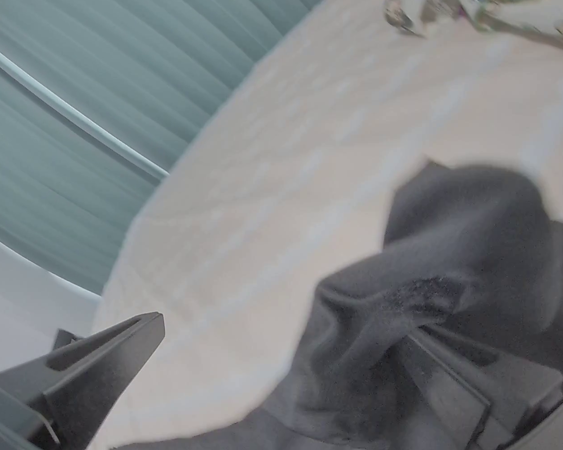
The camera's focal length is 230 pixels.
Query: Do you think the point at [274, 359] or the point at [248, 294] is closer to the camera?
Result: The point at [274, 359]
Query: At what distance from the camera does the point at [127, 61] appear?
Result: About 86.7 cm
Query: distance camera the point at [357, 133]
Result: About 20.4 cm
Query: I'd like the distance from the camera to the point at [371, 34].
Result: About 26.8 cm
Query: What's the distance to the point at [203, 176] from the camera position?
Result: About 50.0 cm
